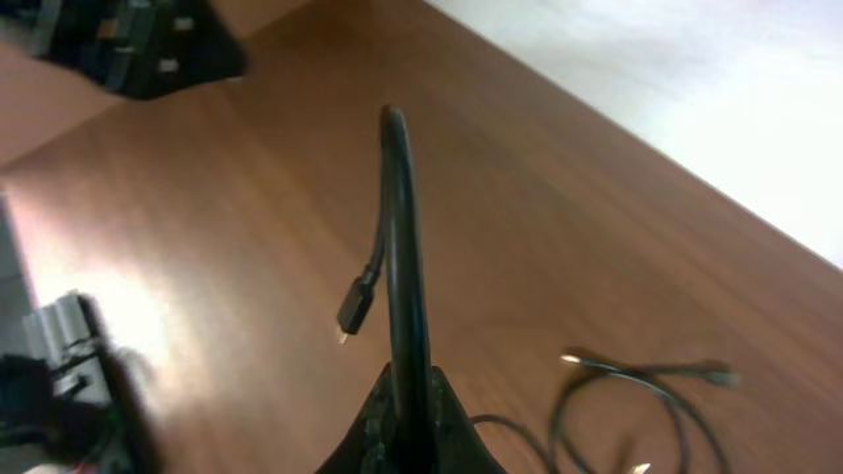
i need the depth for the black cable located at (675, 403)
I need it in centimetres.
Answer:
44.0
